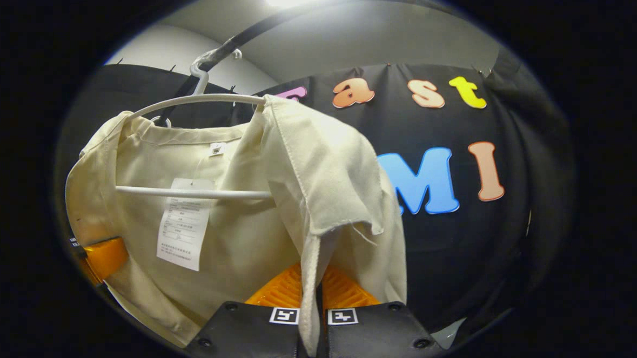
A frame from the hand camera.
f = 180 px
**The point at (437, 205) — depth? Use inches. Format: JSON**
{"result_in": 22.2}

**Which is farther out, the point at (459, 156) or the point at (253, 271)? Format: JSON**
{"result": "point at (459, 156)"}

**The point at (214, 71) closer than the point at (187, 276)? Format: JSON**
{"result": false}

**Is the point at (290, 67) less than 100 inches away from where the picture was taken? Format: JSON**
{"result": true}

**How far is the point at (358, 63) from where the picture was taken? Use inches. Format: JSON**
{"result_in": 65.2}

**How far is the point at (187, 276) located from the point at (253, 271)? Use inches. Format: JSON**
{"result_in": 2.6}

